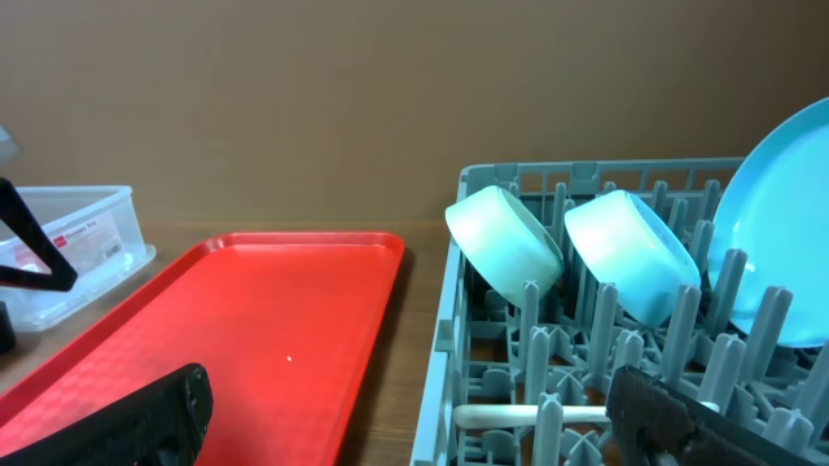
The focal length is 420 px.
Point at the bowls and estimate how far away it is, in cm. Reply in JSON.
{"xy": [505, 240], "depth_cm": 33.3}
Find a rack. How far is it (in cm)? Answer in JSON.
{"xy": [454, 325], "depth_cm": 26.0}
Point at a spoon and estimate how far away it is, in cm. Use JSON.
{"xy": [505, 414], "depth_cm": 26.6}
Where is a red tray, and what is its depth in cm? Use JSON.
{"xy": [261, 311], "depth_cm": 45.1}
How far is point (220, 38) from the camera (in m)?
0.578
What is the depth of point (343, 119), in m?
0.598
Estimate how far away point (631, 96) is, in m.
0.522
